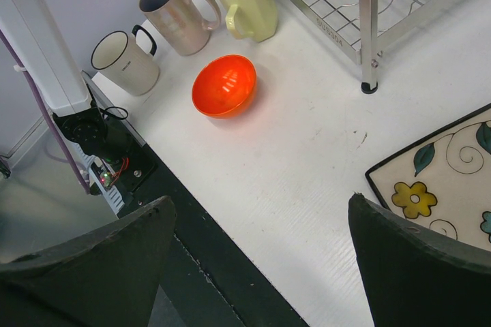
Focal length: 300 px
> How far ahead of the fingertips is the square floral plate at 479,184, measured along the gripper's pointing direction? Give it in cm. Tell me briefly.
About 11.1 centimeters along the axis.
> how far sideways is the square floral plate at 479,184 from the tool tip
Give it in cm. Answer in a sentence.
That's 24.4 centimeters right.
